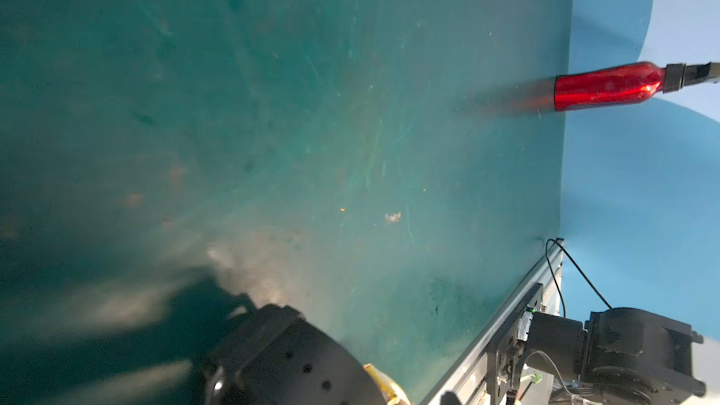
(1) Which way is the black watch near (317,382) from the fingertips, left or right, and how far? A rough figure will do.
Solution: 2 centimeters to the left
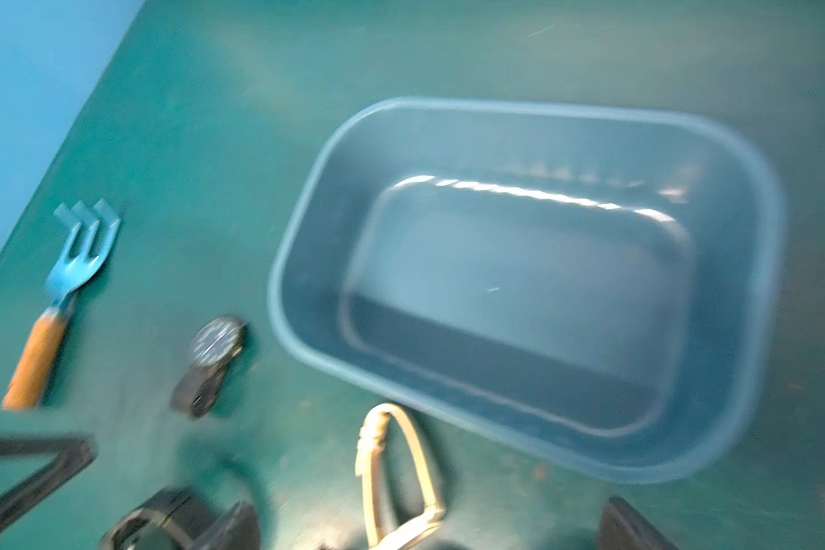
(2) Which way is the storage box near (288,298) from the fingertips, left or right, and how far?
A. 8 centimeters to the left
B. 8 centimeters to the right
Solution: A.
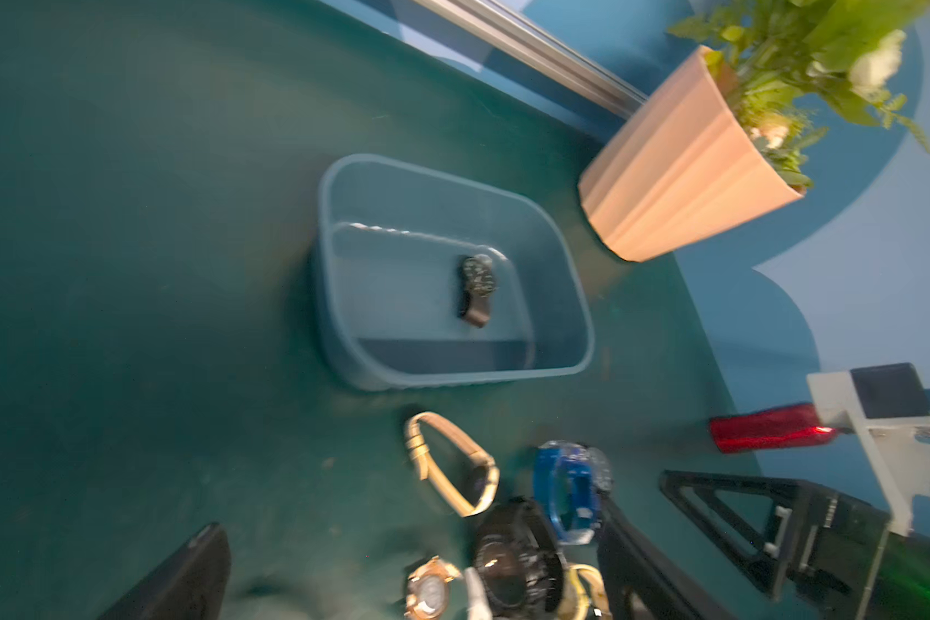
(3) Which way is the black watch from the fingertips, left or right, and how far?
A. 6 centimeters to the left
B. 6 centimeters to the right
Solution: B.
